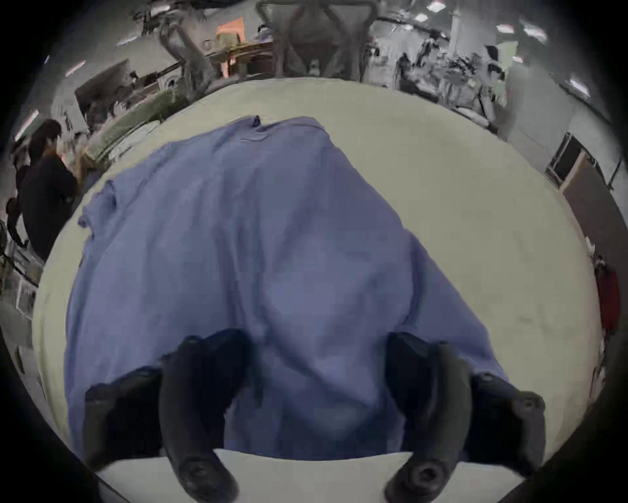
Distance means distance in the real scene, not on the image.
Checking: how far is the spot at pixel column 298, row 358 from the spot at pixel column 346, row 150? 201 millimeters
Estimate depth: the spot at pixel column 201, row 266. 153 millimeters
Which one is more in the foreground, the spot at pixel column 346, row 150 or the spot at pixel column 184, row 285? the spot at pixel column 184, row 285
